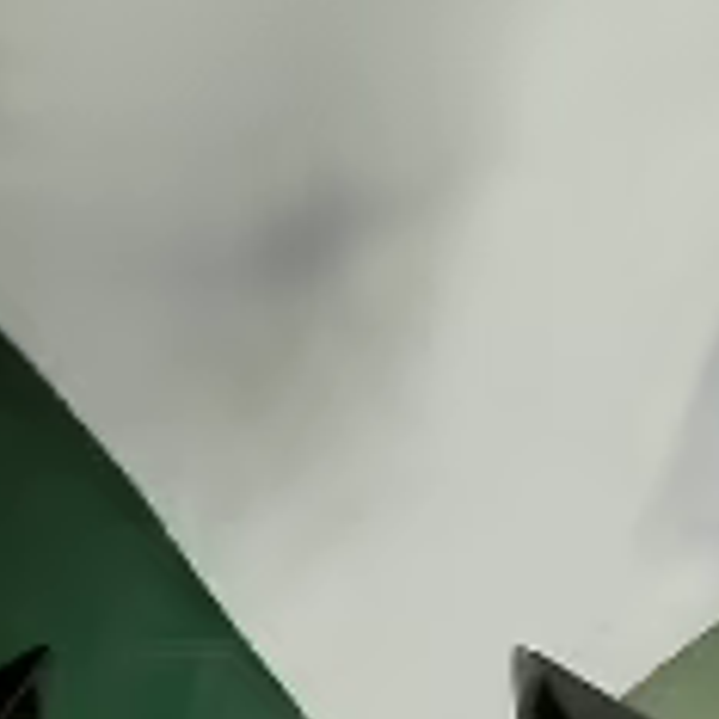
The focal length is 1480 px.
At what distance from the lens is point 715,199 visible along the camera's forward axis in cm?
28.0

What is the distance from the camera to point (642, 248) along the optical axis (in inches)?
10.87

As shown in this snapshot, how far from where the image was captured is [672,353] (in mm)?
296

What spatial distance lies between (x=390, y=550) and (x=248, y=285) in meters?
0.07

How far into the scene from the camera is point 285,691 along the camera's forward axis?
290 mm

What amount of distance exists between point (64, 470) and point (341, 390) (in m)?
0.05

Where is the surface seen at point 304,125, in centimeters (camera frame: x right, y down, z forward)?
(-0.8, -3.5, 22.6)

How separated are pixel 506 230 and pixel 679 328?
55 mm

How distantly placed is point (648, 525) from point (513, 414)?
58 millimetres

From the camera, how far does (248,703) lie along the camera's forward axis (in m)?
0.29

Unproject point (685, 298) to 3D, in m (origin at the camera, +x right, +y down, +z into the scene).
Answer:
(0.063, -0.012, 0.289)

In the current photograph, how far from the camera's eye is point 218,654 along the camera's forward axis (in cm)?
27.5

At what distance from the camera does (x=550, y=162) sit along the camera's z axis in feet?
0.83

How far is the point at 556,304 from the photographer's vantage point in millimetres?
271

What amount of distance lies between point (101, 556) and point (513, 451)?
0.274 feet

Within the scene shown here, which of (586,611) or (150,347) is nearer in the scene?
(150,347)

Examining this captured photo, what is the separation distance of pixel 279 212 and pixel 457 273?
0.04m

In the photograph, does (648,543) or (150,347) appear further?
(648,543)

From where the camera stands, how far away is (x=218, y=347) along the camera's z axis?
238 mm

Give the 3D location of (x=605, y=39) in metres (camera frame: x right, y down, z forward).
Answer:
(0.040, -0.052, 0.247)
